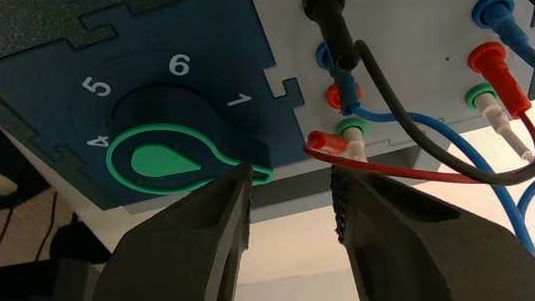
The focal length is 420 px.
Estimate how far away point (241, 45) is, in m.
0.152
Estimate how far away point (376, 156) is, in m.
0.230
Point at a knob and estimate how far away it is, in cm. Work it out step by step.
Position in the image: (167, 158)
Edge pixels: (109, 147), (239, 130)
Size in pixels = sqrt((239 - 109)**2 + (147 - 130)**2) = 131 px
Real size ~ 5.2 cm
Depth = focal length * real size / size in pixels = 420 * 5.2 / 131 = 16.7 cm
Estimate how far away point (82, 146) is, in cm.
18.4
